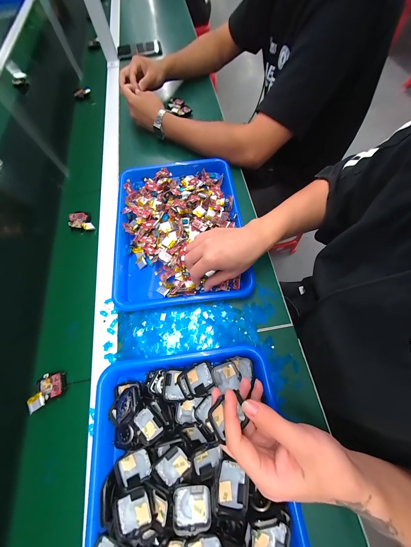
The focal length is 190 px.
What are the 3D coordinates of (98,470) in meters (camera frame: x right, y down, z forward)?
(-0.137, 0.253, 0.250)

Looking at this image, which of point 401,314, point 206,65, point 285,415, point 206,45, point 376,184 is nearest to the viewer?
point 401,314

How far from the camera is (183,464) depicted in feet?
0.797

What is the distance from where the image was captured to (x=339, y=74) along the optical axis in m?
0.371

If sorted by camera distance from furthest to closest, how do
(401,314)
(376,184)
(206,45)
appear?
(206,45)
(376,184)
(401,314)

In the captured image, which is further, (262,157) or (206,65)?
(206,65)

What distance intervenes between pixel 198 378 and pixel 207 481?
0.108 metres

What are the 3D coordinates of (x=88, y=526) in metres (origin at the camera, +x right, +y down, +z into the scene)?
(-0.136, 0.297, 0.228)

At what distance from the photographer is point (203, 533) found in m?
0.209

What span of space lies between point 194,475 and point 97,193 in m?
0.548

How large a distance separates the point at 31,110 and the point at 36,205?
1.496ft

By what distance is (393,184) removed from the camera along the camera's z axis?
0.710 feet

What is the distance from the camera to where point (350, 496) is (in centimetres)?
16.4

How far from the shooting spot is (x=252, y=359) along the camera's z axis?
0.291 metres

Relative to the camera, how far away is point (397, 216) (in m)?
0.212

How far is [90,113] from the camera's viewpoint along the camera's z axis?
1.989ft

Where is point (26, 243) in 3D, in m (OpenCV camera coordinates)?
(-0.809, -0.136, 0.879)

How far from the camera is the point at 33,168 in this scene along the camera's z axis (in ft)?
3.048

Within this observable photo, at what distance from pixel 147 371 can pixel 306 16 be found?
0.631 metres

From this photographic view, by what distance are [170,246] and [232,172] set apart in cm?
28.1

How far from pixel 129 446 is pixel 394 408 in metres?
0.327

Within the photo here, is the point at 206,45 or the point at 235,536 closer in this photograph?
the point at 235,536

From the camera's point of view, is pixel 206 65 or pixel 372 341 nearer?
pixel 372 341
